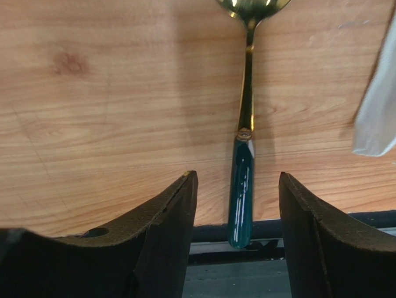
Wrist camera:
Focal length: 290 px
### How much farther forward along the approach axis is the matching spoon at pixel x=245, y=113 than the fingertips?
2.2 centimeters more.

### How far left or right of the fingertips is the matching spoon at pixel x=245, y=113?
My estimate is 0.3 centimeters to the right.

